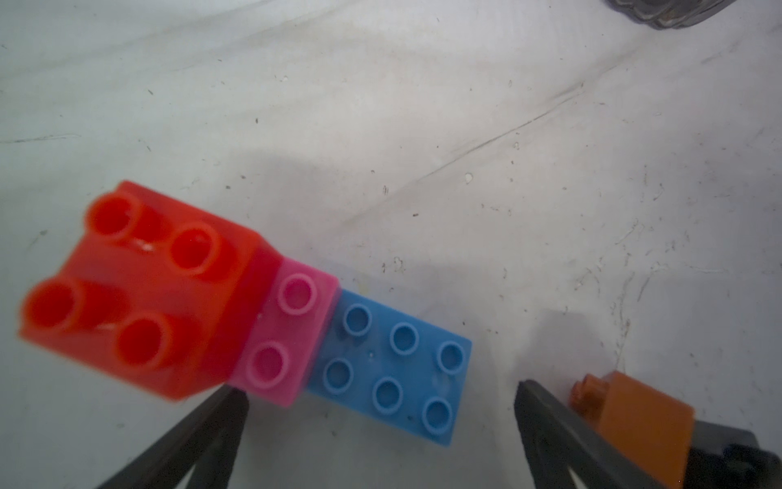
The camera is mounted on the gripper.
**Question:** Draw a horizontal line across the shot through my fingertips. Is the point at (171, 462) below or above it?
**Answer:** below

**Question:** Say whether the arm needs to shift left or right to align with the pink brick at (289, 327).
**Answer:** left

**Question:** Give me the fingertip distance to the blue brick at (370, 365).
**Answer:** roughly 0.019 m

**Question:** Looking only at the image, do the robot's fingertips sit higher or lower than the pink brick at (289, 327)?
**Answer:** lower

